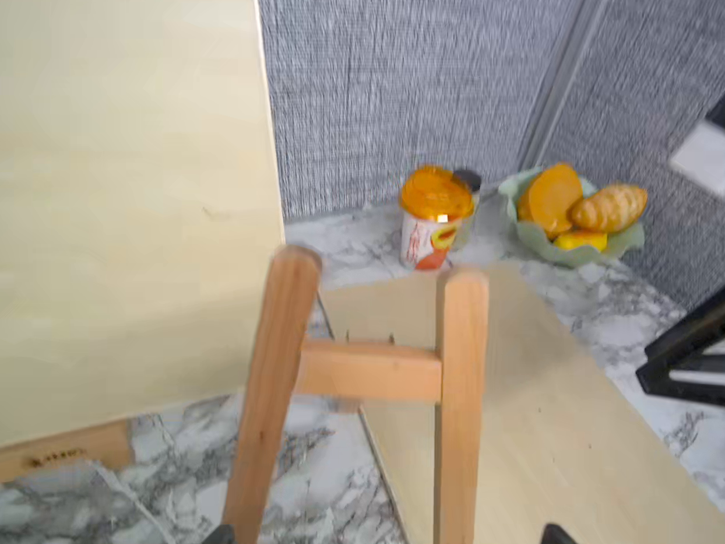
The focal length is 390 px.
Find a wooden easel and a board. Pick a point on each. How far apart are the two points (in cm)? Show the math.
Wooden easel: at (351, 371), depth ≈ 16.1 cm
Board: at (576, 466), depth ≈ 38.1 cm
Gap across the image ≈ 23.2 cm
Depth gap = 38.1 − 16.1 = 22.0 cm
Total distance = √(gap across the image² + depth gap²) = √(23.2² + 22.0²) = 32.0 cm
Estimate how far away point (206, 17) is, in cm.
24.3
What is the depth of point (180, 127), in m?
0.261
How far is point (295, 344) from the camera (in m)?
0.151
